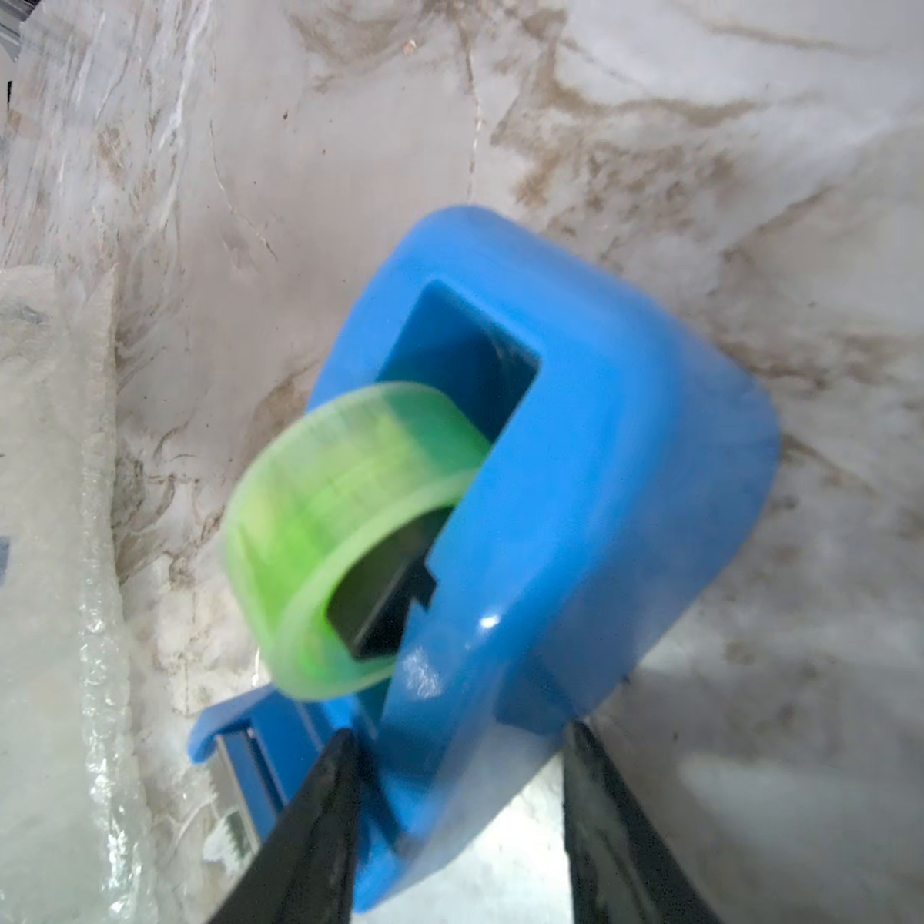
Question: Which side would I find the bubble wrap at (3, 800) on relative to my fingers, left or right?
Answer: Left

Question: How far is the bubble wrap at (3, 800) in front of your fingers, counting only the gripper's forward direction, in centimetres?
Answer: About 5.2 centimetres

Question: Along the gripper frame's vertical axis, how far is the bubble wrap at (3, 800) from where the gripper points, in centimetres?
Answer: Down: 9.9 centimetres

